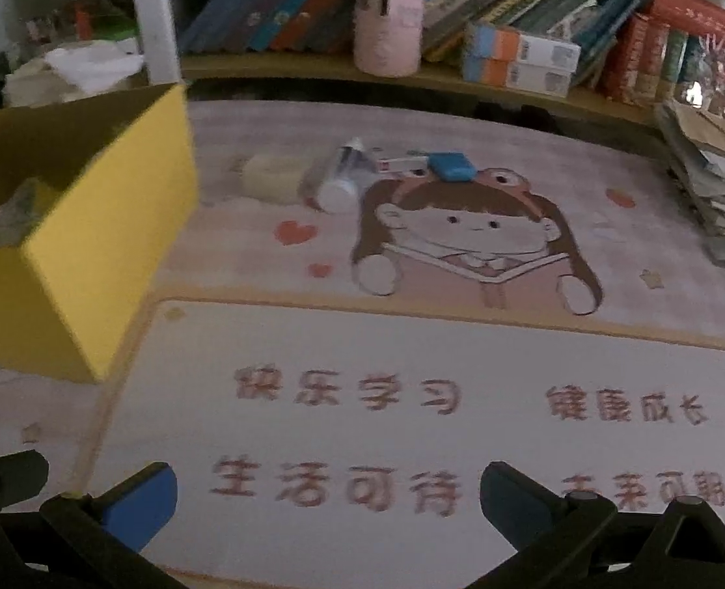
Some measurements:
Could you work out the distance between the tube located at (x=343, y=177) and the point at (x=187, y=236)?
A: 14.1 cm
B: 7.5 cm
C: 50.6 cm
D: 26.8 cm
A
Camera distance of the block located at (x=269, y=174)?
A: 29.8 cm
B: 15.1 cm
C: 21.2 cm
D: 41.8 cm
D
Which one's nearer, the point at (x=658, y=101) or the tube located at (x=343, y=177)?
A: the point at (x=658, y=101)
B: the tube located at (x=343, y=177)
B
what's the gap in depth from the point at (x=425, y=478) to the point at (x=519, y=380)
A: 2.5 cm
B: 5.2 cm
B
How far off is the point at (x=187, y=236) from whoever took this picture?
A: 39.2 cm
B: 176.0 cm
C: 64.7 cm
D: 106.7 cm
A
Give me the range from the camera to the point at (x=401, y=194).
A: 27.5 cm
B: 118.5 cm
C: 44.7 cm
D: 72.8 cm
C
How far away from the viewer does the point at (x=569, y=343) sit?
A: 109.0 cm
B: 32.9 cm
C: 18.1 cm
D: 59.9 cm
B
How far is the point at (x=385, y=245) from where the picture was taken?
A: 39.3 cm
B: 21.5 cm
A
